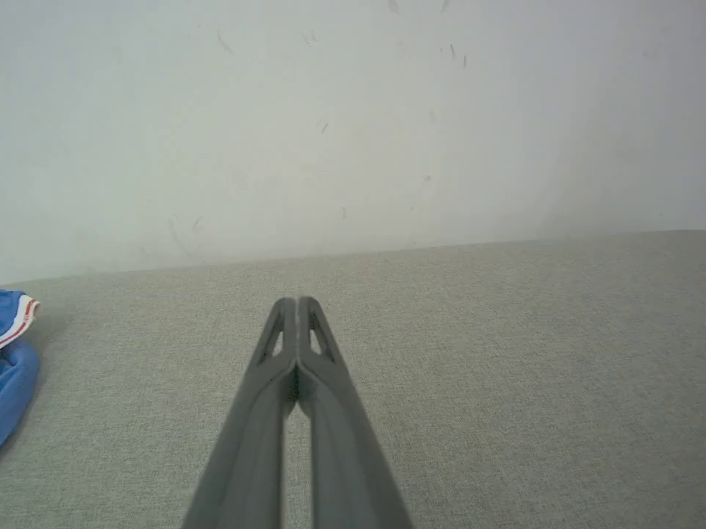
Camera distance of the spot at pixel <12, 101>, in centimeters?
39.4cm
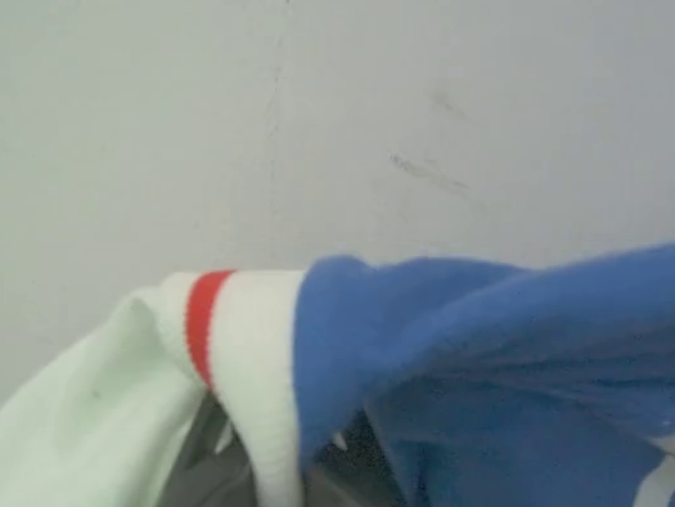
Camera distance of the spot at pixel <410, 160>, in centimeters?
23.3cm
